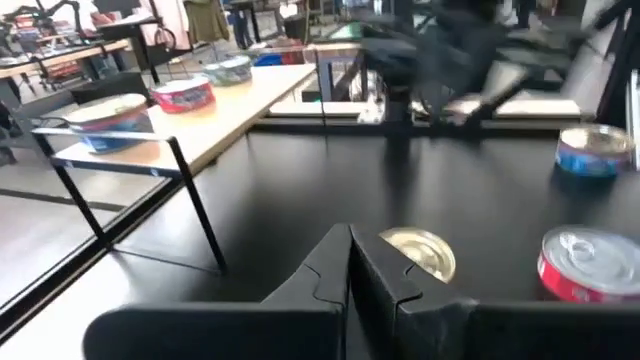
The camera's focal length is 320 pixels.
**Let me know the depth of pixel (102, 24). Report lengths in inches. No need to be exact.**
135 inches

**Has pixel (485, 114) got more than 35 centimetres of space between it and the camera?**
yes

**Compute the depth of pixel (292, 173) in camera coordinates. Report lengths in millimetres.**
568 millimetres

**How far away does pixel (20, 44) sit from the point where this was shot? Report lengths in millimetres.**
3035 millimetres

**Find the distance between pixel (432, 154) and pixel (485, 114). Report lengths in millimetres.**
134 millimetres

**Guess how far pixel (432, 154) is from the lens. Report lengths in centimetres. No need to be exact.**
56 centimetres

